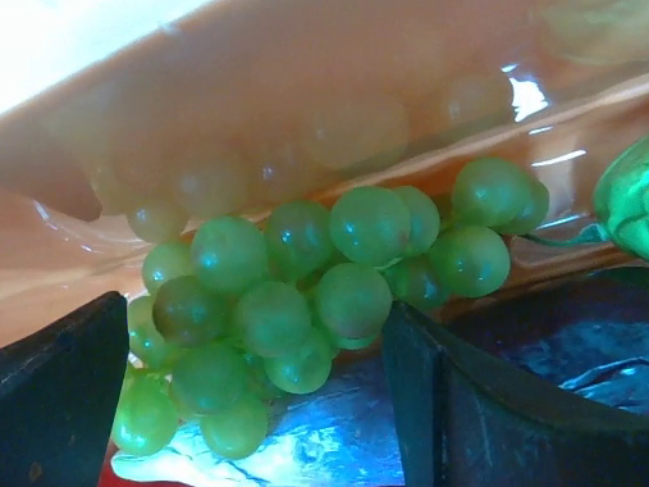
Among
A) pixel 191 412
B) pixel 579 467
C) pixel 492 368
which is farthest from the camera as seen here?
pixel 191 412

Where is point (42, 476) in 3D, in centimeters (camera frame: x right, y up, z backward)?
(-4.9, -4.0, -9.1)

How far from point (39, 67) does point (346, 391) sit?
20.4 cm

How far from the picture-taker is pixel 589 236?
0.158 m

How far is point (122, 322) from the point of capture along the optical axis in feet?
0.448

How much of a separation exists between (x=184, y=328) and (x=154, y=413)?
30 mm

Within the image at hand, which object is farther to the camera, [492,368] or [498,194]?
[498,194]

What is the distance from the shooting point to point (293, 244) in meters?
0.129

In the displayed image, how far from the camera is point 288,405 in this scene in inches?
5.98

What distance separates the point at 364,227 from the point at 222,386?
5.1 centimetres

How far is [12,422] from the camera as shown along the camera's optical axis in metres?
0.080

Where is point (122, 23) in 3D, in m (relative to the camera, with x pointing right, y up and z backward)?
(-0.087, 0.094, -0.227)

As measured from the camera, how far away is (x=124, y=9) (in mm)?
226

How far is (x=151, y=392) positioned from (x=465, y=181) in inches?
3.84

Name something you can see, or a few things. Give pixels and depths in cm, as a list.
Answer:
- purple eggplant (609, 335): 13.2 cm

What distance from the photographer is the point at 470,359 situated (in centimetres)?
9.8

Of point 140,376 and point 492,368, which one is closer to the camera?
point 492,368

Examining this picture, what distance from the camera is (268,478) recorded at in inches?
6.08
